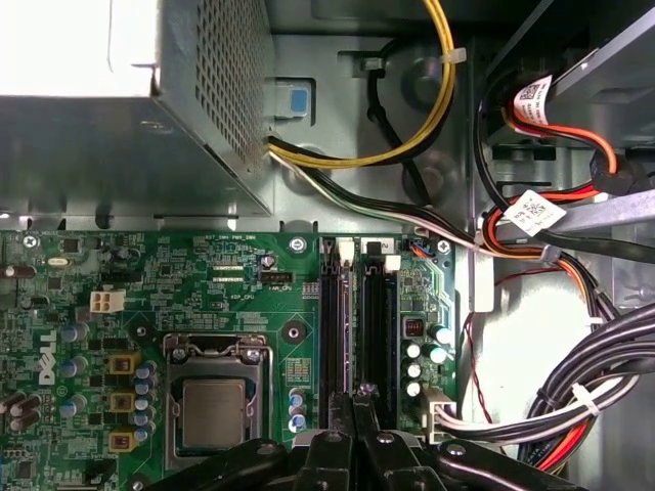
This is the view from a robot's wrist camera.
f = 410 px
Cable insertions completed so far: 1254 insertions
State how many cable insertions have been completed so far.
1254 insertions
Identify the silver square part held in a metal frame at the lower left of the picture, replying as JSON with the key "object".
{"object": "processor"}
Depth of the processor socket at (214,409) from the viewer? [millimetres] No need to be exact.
193
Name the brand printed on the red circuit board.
The circuit board is green rather than red, and the brand printed on it is DELL.
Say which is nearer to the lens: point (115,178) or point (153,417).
point (115,178)
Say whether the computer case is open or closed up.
The case is open, with its insides exposed.
